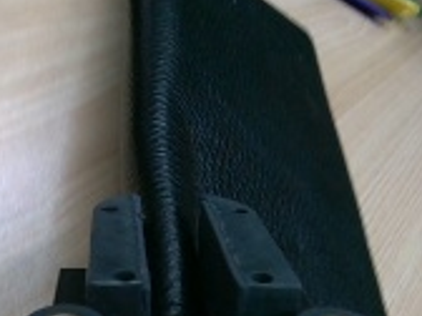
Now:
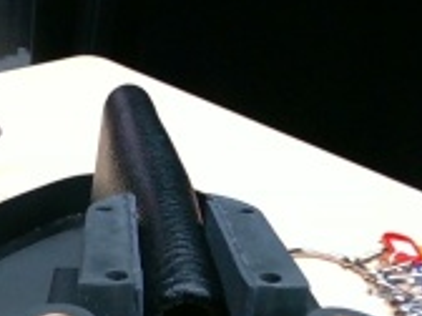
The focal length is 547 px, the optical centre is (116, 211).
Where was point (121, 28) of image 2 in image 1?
out of view
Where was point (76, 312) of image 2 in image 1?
on the gripper
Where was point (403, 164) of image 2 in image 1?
out of view
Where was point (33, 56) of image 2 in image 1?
out of view
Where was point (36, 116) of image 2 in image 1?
out of view
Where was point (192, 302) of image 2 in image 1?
on the gripper
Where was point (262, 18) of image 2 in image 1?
out of view
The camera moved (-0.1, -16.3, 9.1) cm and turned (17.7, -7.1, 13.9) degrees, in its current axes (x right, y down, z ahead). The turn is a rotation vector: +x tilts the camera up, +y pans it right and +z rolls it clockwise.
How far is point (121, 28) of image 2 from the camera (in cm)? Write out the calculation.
Match in image 1: out of view, so can't triangulate
Estimated depth ≈ 153.1 cm
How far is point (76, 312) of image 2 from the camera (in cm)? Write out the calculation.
Match in image 1: it moves with the camera, so can't triangulate
Estimated depth ≈ 7.3 cm
